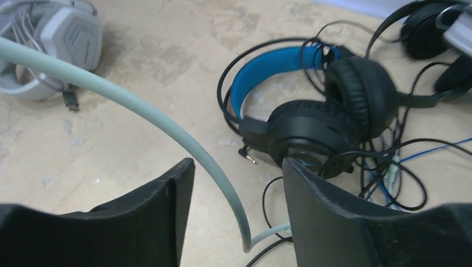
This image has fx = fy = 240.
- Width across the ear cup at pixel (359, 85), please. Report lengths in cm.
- 5.4 centimetres
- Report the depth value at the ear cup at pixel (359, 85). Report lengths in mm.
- 240 millimetres
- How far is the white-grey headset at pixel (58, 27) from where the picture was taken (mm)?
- 370 millimetres
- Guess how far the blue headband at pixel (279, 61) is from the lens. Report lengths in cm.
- 35.9 centimetres
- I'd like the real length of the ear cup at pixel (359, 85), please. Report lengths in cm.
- 8.7 centimetres
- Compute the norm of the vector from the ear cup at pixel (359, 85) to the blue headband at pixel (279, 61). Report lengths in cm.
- 14.7 centimetres
